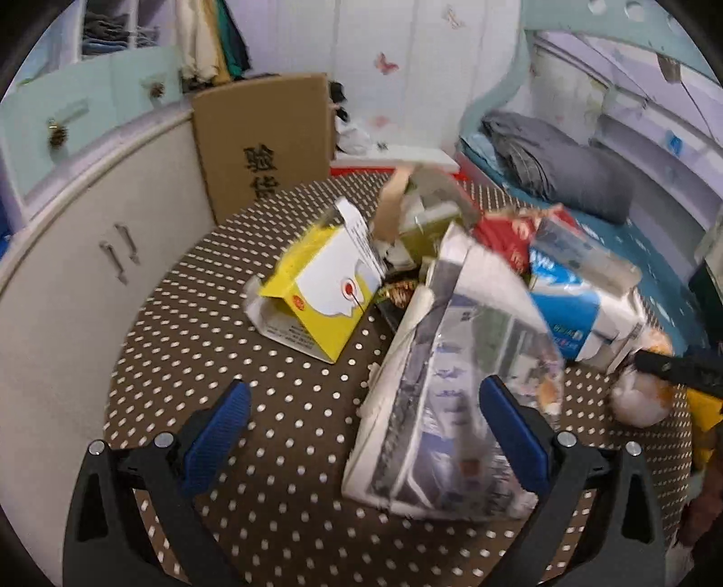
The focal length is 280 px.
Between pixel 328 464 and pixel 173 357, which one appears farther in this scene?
pixel 173 357

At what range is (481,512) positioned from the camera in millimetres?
91

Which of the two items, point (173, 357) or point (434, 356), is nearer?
point (434, 356)

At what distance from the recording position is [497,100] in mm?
1189

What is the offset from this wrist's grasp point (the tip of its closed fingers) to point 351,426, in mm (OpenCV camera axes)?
(-7, 34, 11)

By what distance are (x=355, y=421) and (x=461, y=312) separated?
0.081 meters

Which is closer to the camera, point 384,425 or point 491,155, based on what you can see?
point 384,425

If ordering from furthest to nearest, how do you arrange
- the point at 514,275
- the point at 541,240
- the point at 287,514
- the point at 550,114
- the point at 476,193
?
the point at 550,114 > the point at 476,193 > the point at 541,240 > the point at 514,275 > the point at 287,514

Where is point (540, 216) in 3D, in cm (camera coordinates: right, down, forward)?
(14.8, -7.1, 19.2)

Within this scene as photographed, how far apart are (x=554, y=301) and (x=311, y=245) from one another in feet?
0.549

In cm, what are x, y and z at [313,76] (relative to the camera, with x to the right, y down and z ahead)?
(-14.9, -66.0, 60.9)

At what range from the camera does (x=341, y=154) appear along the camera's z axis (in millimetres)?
1238

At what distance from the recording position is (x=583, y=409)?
0.143 m

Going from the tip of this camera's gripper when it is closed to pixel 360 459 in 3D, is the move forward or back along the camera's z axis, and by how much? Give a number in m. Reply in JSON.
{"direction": "back", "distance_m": 0.022}

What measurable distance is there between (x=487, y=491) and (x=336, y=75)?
5.399ft

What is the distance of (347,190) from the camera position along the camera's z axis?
0.318 m

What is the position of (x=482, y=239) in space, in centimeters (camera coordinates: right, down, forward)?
(8.3, -4.4, 17.9)

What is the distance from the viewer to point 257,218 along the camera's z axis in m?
0.270

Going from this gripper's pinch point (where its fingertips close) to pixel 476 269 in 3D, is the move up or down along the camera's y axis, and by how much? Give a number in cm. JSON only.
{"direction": "up", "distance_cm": 5.1}

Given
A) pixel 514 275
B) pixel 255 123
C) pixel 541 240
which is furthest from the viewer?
pixel 255 123

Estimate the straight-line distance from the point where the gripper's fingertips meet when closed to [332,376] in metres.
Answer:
0.037

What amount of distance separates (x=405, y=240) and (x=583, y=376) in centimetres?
17.7

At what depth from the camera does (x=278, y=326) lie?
0.178 meters

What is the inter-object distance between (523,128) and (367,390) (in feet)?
5.195

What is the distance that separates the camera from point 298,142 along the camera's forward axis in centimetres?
78.0

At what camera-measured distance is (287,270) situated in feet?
0.504

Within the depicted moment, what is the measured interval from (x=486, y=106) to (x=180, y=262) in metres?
1.752
